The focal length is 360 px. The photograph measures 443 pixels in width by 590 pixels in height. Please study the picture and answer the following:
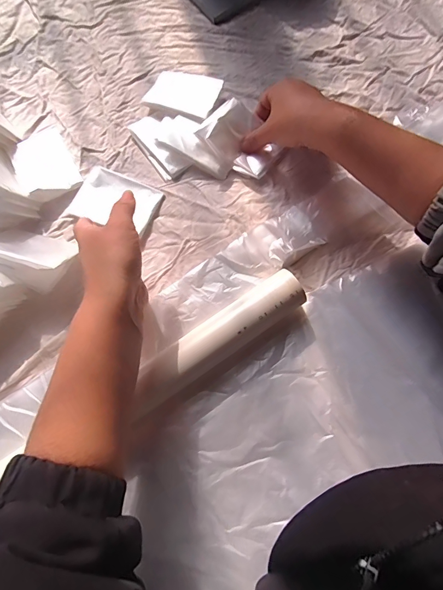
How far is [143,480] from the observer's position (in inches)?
13.00

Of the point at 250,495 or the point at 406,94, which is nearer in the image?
the point at 250,495

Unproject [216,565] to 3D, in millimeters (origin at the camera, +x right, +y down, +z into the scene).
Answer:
(-4, 232, 310)

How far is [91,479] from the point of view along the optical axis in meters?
0.217

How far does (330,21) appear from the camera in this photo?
475 millimetres

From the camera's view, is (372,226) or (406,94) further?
(406,94)

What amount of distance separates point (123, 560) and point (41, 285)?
254 millimetres

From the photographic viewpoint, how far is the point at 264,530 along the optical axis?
0.317 metres

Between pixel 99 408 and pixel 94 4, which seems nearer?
pixel 99 408

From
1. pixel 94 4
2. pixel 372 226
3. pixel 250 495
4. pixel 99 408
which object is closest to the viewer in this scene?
pixel 99 408

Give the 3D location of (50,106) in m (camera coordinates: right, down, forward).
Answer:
(-0.214, -0.235, 0.451)

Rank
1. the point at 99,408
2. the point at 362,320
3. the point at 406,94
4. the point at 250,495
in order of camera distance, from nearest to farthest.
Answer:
the point at 99,408 → the point at 250,495 → the point at 362,320 → the point at 406,94

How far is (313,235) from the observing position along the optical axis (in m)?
0.381

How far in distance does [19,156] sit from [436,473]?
0.487m

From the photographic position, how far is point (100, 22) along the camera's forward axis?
0.488m

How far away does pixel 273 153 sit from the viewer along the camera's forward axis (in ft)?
1.366

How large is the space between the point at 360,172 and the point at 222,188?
0.152m

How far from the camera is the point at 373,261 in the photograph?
378mm

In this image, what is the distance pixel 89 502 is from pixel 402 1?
65.6 centimetres

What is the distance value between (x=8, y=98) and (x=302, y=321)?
1.485 ft

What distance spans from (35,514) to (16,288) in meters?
0.228

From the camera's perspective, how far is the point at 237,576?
307mm

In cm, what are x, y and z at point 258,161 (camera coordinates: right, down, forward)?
(4.3, -15.5, 42.2)
